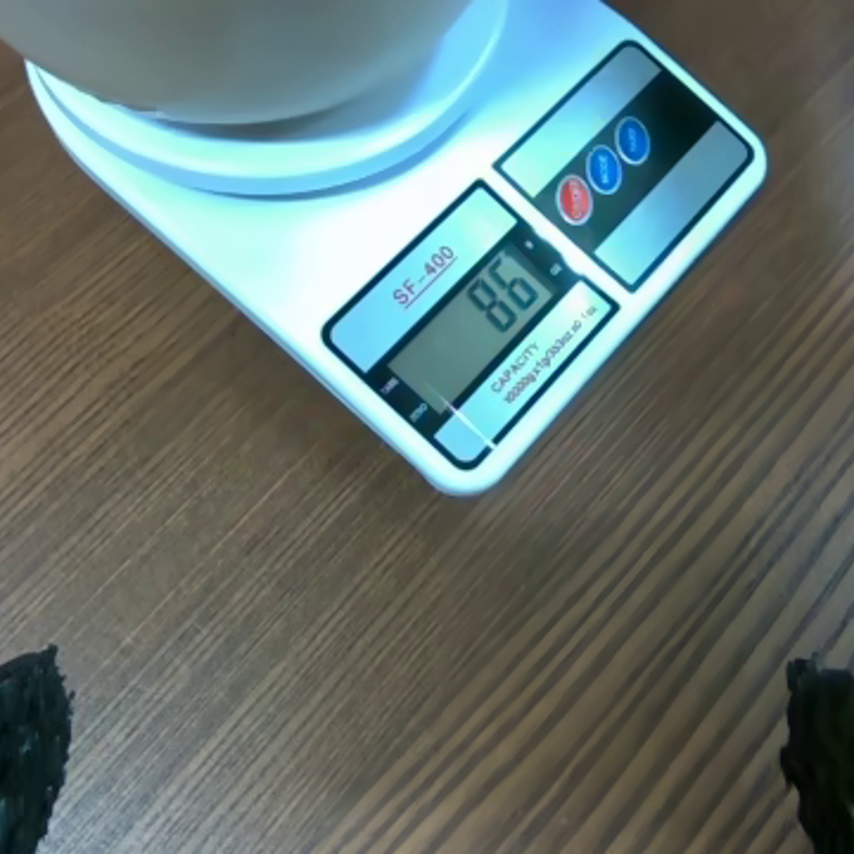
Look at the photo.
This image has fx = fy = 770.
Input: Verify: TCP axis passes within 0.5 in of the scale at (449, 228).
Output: no
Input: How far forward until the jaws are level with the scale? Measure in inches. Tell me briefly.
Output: 5.9 in from the fingertips.
